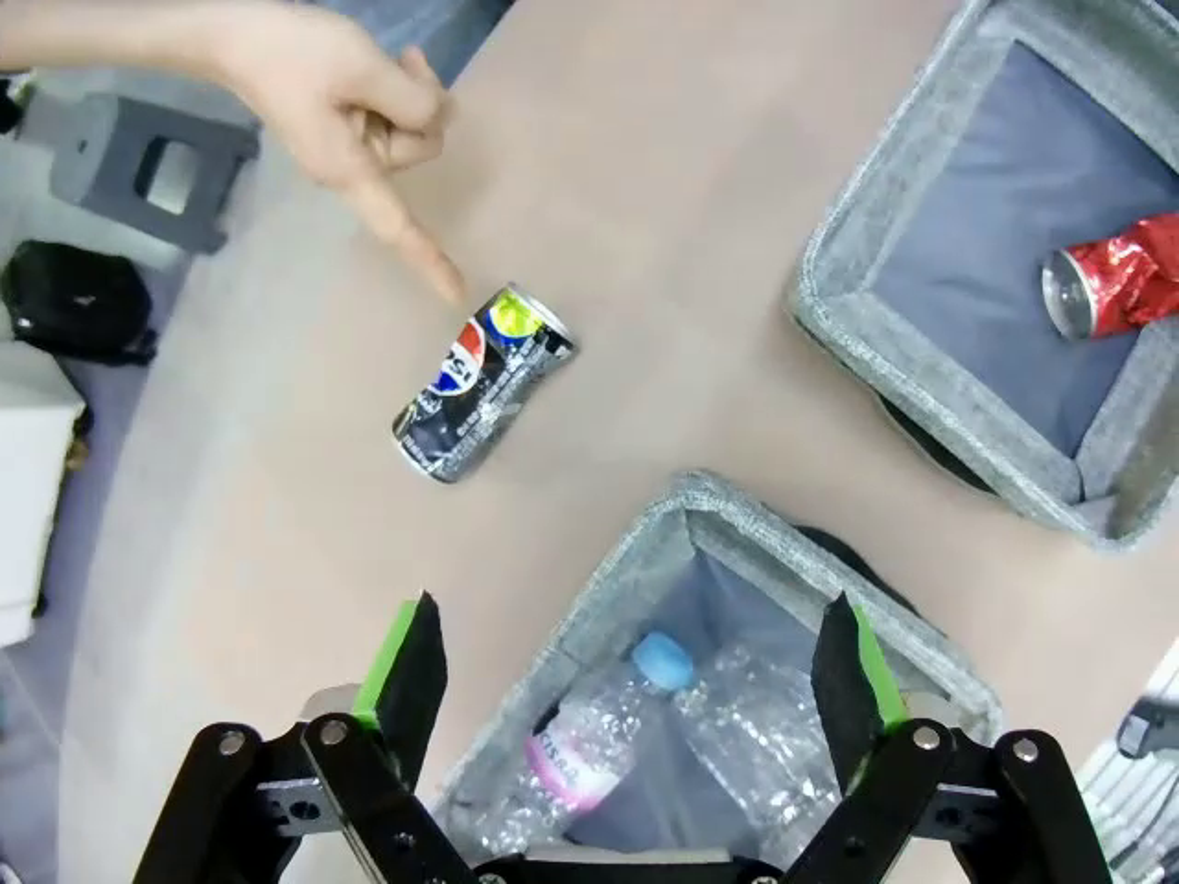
The bottle at (595, 748) appears at a camera distance of 37.1 centimetres.
Tip to tip, the dark can at (483, 382) measures about 11.6 centimetres.
The physical width of the dark can at (483, 382) comes out to 5.2 centimetres.
The distance of the red can at (1113, 277) from the tan table at (240, 610) is about 62.4 centimetres.
The camera sees the tan table at (240, 610) at a depth of 44.1 centimetres.
